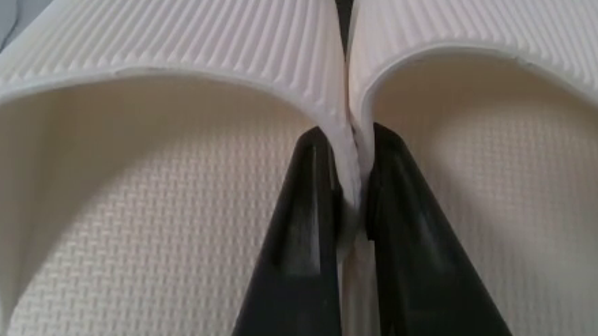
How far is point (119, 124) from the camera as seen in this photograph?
200 millimetres

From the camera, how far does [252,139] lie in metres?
0.195

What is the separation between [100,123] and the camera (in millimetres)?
196

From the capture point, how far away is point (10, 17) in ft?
3.962

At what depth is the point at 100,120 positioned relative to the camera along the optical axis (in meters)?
0.195
